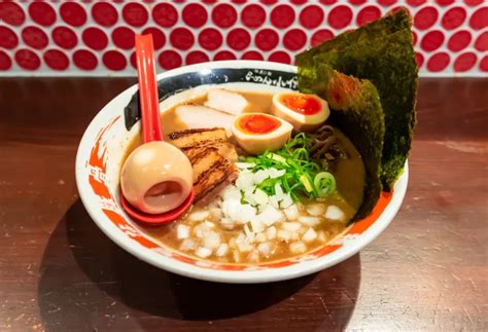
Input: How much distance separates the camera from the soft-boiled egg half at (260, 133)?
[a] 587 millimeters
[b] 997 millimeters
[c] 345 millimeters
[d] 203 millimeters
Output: [a] 587 millimeters
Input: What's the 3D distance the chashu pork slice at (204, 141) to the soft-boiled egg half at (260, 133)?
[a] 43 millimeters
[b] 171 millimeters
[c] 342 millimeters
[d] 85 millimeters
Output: [a] 43 millimeters
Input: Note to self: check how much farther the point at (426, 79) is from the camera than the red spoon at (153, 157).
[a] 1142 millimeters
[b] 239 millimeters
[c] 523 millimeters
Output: [b] 239 millimeters
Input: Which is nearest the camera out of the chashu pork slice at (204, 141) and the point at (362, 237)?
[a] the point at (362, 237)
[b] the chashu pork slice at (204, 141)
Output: [a] the point at (362, 237)
